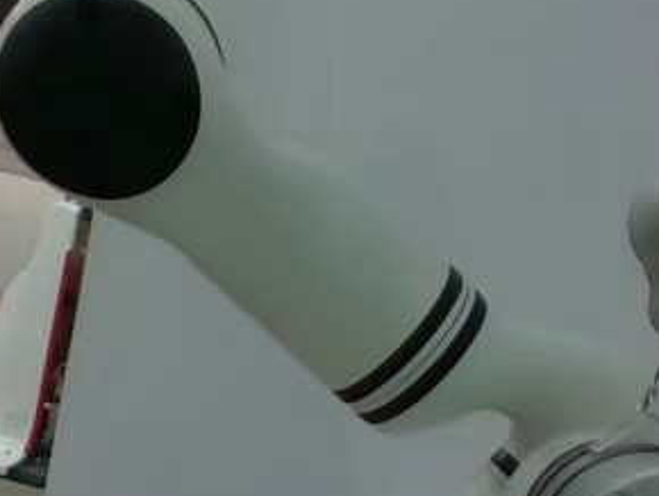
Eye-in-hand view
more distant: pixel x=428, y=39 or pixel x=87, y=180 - Pixel x=428, y=39.
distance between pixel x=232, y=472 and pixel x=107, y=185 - 395 millimeters.
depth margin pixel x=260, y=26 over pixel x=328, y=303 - 282 millimeters.
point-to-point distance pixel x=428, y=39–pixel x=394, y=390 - 295 millimeters.
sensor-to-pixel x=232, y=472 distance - 777 millimeters.
